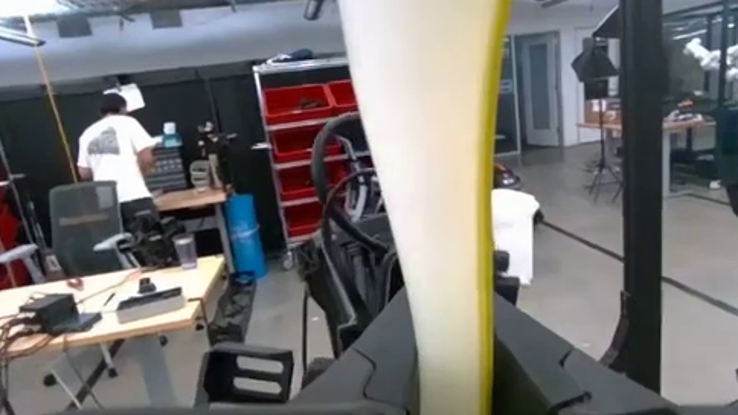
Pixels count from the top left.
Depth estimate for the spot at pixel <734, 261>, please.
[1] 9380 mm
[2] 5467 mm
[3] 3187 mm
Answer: [3]
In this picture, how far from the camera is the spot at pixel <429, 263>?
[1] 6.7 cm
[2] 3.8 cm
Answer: [1]
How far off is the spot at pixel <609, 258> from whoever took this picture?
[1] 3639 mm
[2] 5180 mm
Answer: [1]
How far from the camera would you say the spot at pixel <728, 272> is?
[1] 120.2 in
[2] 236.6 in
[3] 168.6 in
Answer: [1]
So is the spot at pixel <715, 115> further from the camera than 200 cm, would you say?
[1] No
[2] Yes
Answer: [2]
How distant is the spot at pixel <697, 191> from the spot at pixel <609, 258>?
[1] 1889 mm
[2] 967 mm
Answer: [1]
